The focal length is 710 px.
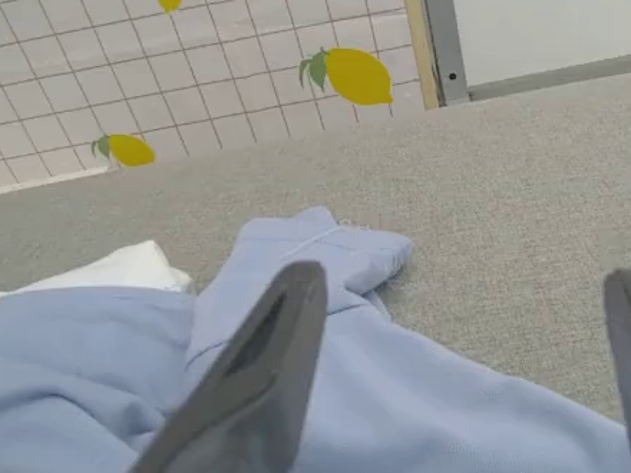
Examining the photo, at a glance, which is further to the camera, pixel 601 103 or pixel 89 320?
pixel 601 103

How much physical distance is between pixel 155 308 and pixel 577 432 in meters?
0.17

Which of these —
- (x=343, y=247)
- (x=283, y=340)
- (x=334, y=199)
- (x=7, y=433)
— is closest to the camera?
(x=283, y=340)

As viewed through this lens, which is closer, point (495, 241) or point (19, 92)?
point (495, 241)

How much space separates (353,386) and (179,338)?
7.7 centimetres

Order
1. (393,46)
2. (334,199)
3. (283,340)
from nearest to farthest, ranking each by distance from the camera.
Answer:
(283,340), (334,199), (393,46)

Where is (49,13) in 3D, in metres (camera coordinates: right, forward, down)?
(-0.322, 0.922, -0.275)

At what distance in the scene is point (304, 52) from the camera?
92.6 centimetres

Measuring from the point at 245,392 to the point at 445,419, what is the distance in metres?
0.15

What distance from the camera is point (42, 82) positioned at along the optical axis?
0.97 meters

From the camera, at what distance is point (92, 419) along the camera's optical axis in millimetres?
246

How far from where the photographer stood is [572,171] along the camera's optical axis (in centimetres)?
34.3

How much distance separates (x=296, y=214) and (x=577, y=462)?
0.721 ft

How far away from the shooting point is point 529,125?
0.40 metres

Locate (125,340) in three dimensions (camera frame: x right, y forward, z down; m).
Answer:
(-0.067, 0.272, 0.038)

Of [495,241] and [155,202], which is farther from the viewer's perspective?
[155,202]

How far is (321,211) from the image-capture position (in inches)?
13.77

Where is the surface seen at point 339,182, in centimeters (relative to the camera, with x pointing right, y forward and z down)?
(1.4, 40.8, -3.1)

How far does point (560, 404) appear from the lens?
211mm

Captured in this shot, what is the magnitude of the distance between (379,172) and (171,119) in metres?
0.65

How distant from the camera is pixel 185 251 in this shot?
14.43 inches

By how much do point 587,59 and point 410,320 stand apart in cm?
95.6

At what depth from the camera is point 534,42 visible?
1079 mm
